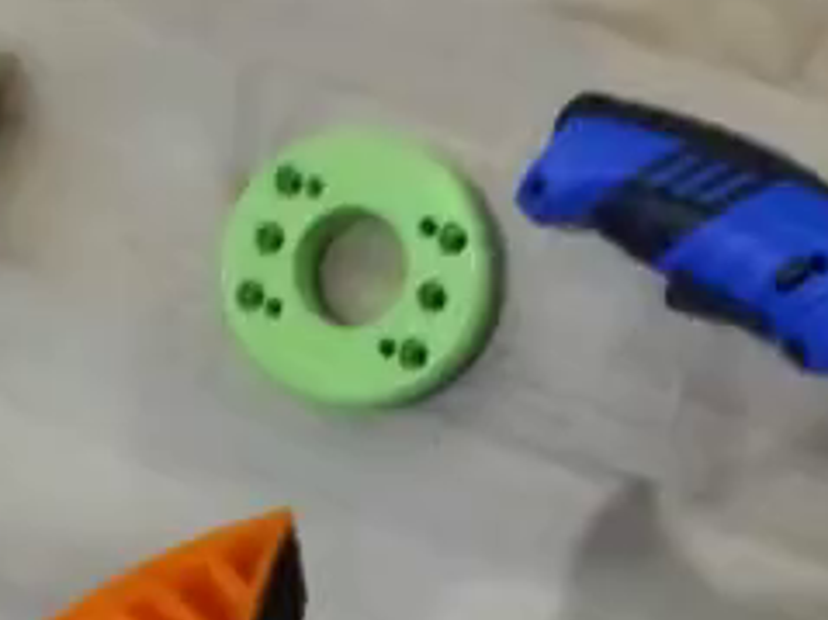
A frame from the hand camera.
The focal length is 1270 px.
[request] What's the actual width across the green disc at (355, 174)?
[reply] 8.9 cm.
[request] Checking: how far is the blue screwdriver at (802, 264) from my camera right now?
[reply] 36.7 cm.
